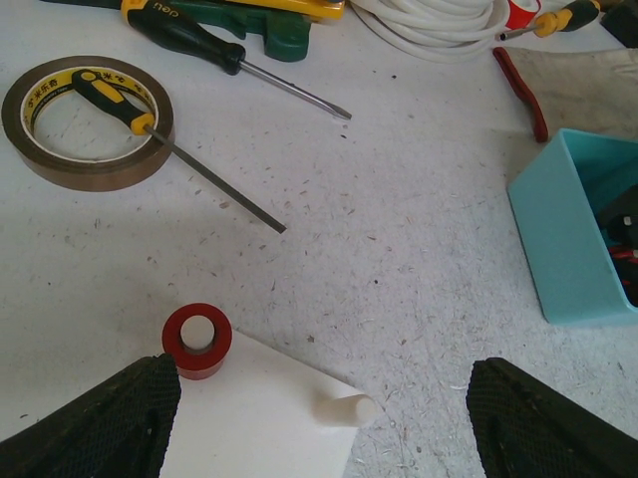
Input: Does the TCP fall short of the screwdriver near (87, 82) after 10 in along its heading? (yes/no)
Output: No
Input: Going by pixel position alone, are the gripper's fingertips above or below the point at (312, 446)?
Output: In the image, the gripper's fingertips are above the point at (312, 446).
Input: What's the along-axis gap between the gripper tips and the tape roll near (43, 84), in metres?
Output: 0.201 m along the approach axis.
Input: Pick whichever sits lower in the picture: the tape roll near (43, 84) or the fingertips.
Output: The fingertips are lower in the picture.
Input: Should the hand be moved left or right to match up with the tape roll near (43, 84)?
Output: Left, that's it.
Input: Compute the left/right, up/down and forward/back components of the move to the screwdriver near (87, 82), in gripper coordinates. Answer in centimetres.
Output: Using the gripper's own axes, the move from the fingertips to the screwdriver near (87, 82) is 16.1 cm to the left, 5.8 cm up and 20.4 cm forward.
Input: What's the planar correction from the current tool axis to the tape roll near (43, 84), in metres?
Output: To line the gripper up with the tape roll near (43, 84) in its own frame, it should move 0.189 m to the left and 0.057 m up.
